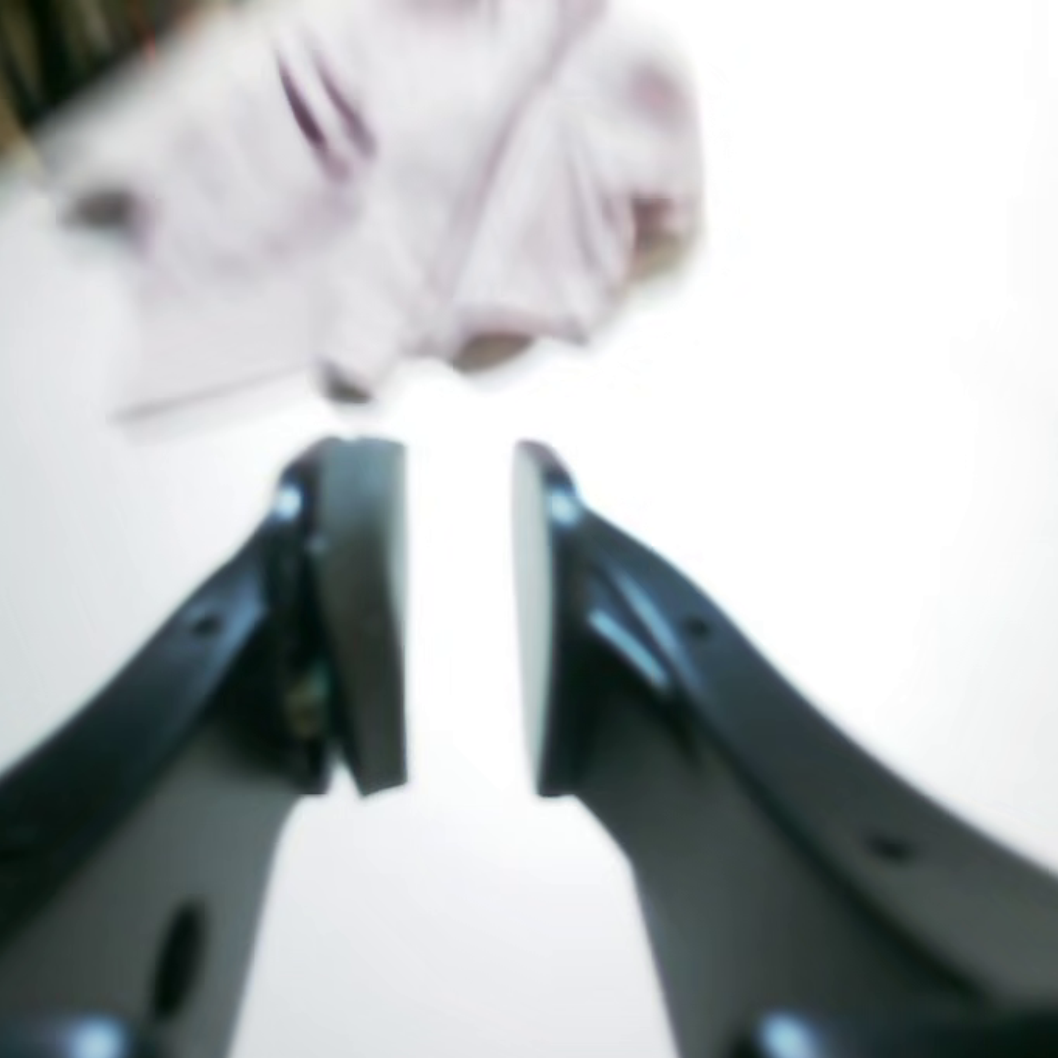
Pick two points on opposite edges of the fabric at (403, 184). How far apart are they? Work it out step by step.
True span: about 26.4 cm
Endpoints: (136, 253), (693, 110)
Span in pixels = sqrt((693 - 136)^2 + (253 - 110)^2) = 575 px
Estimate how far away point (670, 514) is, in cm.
29.7
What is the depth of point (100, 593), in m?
0.321
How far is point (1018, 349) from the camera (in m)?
0.312
